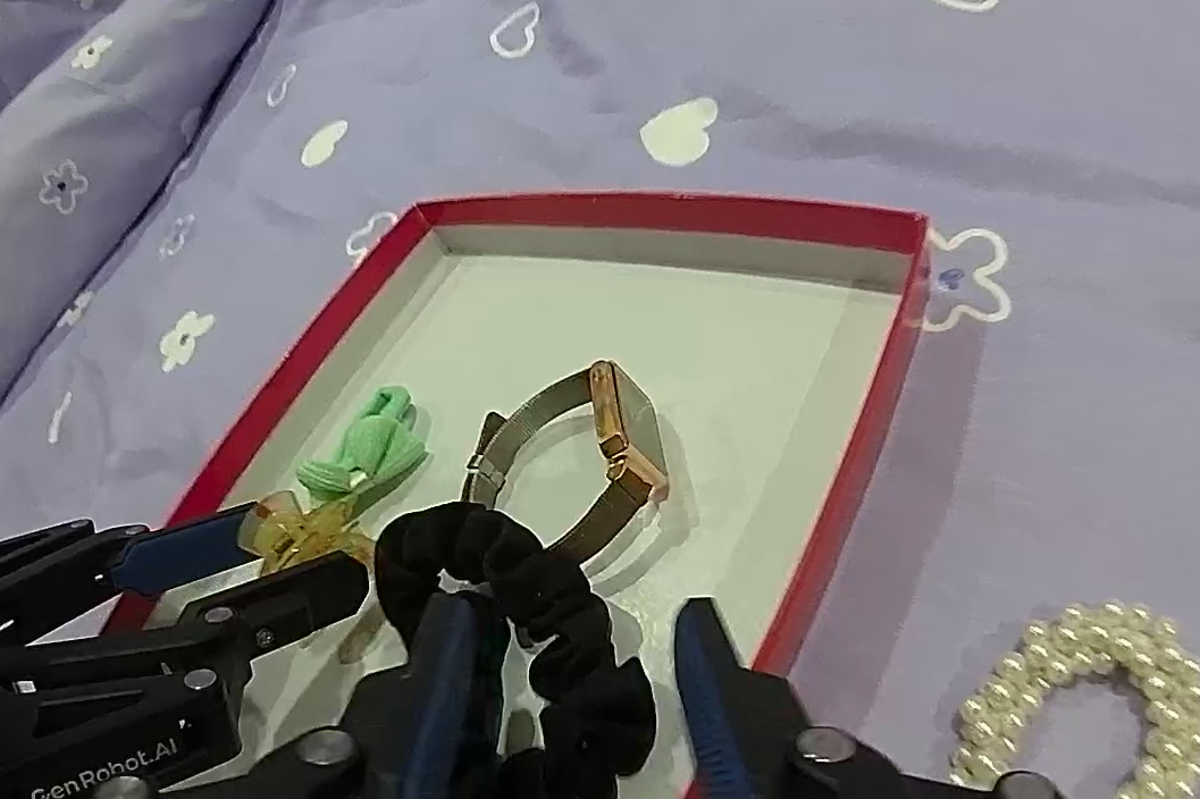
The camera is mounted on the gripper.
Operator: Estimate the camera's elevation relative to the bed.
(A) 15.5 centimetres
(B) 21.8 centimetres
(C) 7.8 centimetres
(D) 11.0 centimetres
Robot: A
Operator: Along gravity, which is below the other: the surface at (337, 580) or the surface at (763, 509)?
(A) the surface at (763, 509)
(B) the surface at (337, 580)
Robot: A
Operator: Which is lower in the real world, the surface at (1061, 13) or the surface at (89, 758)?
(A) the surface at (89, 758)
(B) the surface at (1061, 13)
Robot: B
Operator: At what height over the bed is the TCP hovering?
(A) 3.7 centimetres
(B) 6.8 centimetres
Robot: A
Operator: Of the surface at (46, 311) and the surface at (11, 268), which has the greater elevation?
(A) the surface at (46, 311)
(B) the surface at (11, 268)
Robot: B
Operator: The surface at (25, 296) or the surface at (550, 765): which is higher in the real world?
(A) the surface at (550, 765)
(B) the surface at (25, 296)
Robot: B
